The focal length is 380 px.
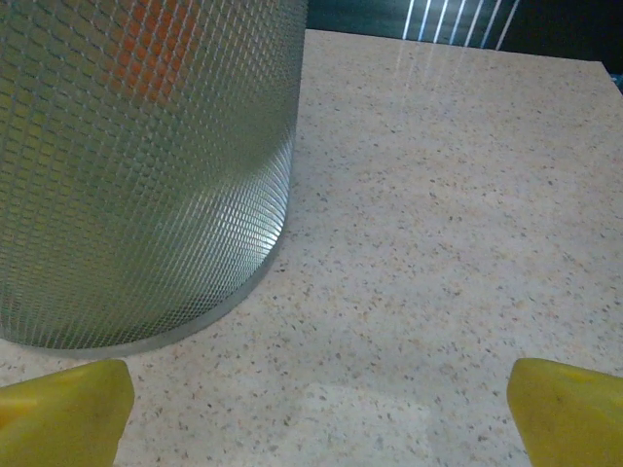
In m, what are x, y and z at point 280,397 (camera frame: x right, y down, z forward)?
(-0.017, 0.083, 0.198)

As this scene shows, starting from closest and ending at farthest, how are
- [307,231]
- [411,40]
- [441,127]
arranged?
[307,231] → [441,127] → [411,40]

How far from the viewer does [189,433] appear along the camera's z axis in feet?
0.609

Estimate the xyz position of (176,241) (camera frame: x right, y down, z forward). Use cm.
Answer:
(-5.5, 0.2, 15.5)

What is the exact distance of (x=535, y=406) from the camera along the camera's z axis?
0.084 meters

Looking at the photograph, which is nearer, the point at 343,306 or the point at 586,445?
the point at 586,445

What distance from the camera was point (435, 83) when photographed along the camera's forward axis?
396mm

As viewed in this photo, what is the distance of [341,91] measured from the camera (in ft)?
1.240

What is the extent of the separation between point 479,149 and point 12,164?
32.8 cm

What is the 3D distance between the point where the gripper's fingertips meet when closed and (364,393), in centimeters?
12.1

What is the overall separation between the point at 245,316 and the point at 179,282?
0.063m

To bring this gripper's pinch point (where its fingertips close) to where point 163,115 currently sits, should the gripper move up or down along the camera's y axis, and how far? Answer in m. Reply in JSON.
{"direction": "up", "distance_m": 0.073}

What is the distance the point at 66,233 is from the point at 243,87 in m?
0.082

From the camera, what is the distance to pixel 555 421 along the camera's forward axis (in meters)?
0.077

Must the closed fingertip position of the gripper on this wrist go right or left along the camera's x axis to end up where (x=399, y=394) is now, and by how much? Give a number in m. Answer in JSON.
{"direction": "right", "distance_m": 0.045}

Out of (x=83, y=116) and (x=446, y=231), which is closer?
(x=83, y=116)

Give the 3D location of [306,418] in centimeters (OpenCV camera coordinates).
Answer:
(-0.3, 9.2, 19.2)

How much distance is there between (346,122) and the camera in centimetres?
34.8

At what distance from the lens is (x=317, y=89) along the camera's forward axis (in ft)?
1.241

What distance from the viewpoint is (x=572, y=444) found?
7.2 cm

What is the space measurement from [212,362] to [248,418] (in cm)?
3.6

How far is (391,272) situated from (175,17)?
19.0 centimetres

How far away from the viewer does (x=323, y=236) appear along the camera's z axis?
0.265 m

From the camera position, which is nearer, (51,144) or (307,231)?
(51,144)

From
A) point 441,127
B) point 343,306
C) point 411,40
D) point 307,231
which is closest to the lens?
point 343,306

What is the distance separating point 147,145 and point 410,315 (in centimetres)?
17.4

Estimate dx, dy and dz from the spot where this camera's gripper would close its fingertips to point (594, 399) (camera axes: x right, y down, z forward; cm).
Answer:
(5.0, -0.5, -2.5)
